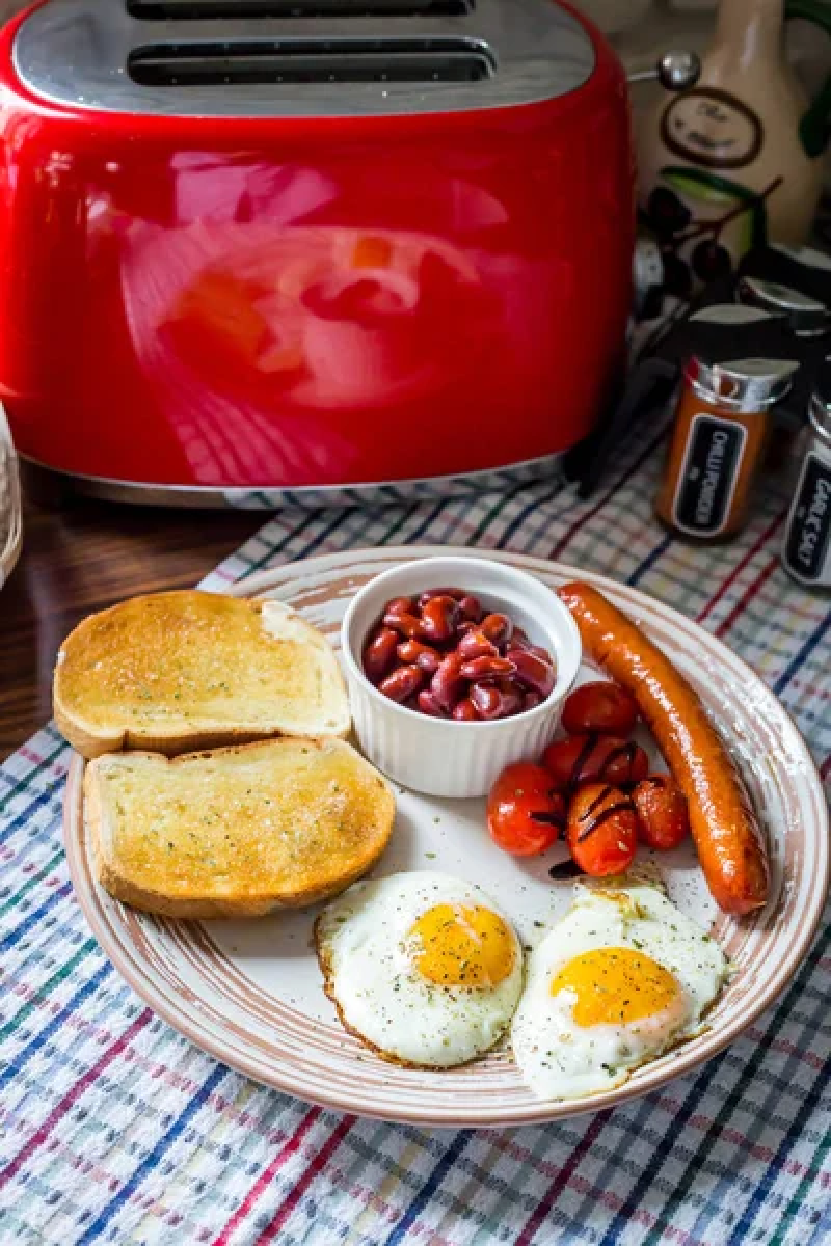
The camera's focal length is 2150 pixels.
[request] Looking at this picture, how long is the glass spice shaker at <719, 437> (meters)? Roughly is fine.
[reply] 0.10 m
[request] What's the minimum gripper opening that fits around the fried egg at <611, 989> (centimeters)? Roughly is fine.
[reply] 8 cm
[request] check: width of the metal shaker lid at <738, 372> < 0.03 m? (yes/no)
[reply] no
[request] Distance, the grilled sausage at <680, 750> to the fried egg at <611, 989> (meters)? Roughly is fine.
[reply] 0.12 m
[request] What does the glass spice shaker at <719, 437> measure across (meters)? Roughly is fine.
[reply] 0.04 m
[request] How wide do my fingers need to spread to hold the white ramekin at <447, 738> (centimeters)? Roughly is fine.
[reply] 9 cm
